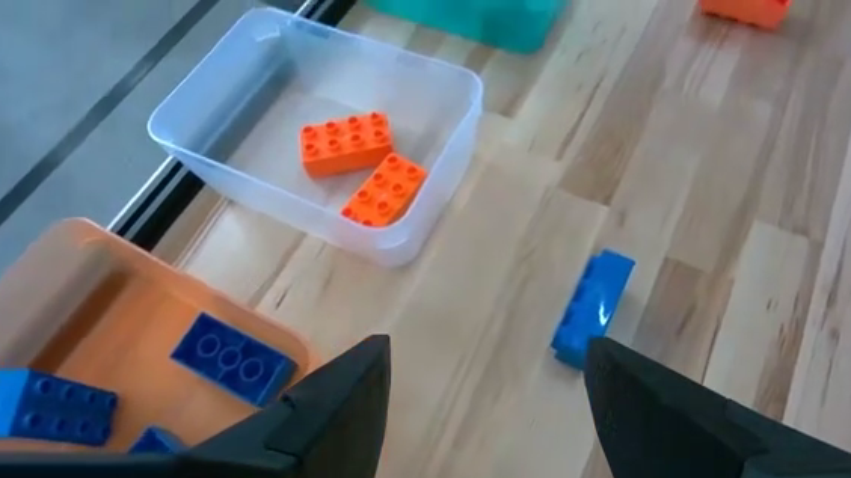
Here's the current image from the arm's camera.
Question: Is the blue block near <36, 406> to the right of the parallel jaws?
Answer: No

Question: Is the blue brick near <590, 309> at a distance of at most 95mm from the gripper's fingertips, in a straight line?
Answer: No

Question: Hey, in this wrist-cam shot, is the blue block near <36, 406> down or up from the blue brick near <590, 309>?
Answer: Down

